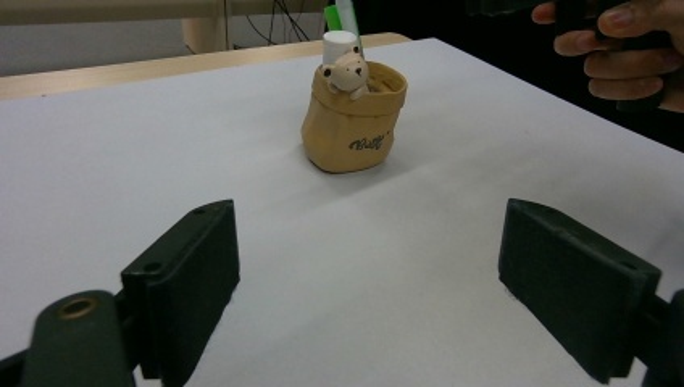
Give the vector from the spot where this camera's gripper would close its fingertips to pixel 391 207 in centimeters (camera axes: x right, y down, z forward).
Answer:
(3.1, 0.4, 17.9)

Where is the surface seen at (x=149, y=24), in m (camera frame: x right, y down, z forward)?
(-1.269, -1.112, 2.285)

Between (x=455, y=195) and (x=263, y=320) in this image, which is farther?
(x=455, y=195)

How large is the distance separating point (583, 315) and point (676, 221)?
38.3cm

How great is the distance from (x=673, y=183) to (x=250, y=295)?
1.560 feet

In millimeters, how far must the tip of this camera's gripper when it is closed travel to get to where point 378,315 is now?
124

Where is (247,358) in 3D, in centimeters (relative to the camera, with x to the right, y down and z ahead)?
(-5.0, 8.8, 18.6)

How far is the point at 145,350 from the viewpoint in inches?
2.42

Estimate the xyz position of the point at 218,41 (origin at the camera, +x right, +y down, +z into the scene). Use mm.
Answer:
(-619, -766, 1746)

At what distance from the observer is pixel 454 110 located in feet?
1.47

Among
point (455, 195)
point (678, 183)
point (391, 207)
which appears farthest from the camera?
point (678, 183)

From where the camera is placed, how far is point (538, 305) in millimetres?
88

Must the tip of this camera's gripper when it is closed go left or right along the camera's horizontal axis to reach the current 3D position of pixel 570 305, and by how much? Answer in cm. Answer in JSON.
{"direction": "right", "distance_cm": 4.2}

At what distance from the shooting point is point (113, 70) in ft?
1.41

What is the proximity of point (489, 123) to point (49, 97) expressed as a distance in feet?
1.56

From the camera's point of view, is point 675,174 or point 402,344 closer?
point 402,344

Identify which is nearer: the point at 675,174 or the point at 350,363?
the point at 350,363

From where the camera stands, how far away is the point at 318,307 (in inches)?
8.45

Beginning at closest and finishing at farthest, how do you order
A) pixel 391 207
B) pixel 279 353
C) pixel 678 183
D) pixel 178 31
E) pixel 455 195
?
pixel 279 353 < pixel 391 207 < pixel 455 195 < pixel 678 183 < pixel 178 31

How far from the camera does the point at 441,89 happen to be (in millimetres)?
490

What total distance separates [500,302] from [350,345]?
0.11 meters

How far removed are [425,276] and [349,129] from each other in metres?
0.13

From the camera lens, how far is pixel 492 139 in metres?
0.41

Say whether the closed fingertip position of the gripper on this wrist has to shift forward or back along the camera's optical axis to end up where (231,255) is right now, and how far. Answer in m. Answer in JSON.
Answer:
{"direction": "back", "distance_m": 0.030}

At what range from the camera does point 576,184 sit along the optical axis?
0.36 m

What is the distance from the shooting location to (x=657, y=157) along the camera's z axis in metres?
0.44

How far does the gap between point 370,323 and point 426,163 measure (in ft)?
0.61
